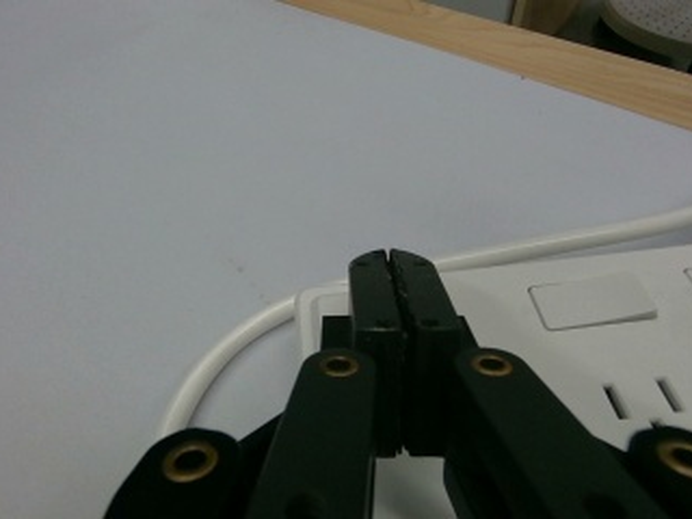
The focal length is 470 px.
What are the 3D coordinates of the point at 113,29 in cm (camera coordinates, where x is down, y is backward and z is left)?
(-14.3, -28.9, 14.4)

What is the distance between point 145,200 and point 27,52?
0.167 meters

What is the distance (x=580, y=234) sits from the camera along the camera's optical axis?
0.142 meters

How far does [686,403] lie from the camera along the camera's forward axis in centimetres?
10.3

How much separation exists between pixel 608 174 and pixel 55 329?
8.32 inches

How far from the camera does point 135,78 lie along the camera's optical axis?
0.249m

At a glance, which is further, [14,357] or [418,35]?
[418,35]

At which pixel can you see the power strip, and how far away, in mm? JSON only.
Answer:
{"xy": [671, 349], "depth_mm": 111}

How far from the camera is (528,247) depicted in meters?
0.142

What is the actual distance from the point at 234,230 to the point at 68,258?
0.061 metres

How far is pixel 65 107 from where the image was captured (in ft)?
0.768

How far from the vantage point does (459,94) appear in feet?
0.754

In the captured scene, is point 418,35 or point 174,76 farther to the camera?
point 418,35

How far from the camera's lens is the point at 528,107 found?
0.220m

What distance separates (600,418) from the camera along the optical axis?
102 millimetres

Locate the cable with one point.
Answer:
(234, 338)

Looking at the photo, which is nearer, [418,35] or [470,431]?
[470,431]

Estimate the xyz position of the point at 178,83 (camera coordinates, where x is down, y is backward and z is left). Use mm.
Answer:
(-93, -246, 88)
